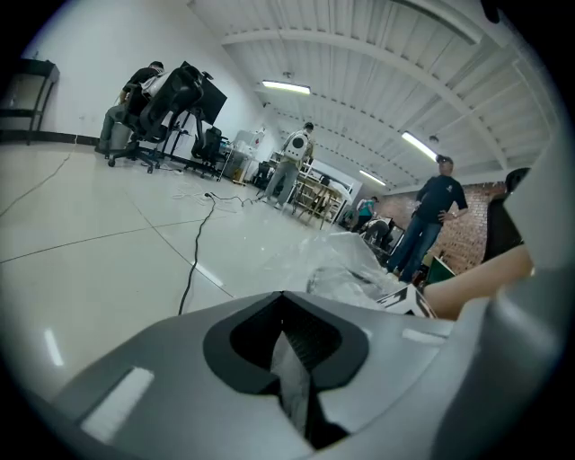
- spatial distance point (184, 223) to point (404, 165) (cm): 522.7
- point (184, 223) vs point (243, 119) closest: point (184, 223)
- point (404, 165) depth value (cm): 311.9
